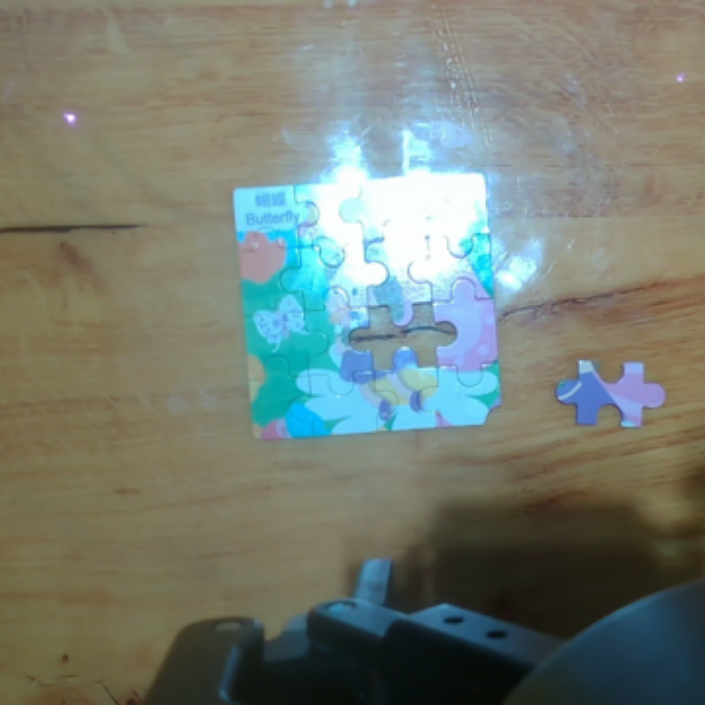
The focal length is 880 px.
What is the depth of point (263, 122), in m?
0.423
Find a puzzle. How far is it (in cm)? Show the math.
Position in the image: (373, 243)
Opposite edges: (242, 316), (492, 296)
Size in pixels = sqrt((492 - 242)**2 + (316 - 296)**2) = 251 px
Physical size ~ 12.0 cm
Depth = focal length * physical size / size in pixels = 880 * 12.0 / 251 = 42.1 cm
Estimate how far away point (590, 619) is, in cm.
42.9
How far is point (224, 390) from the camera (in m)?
0.425
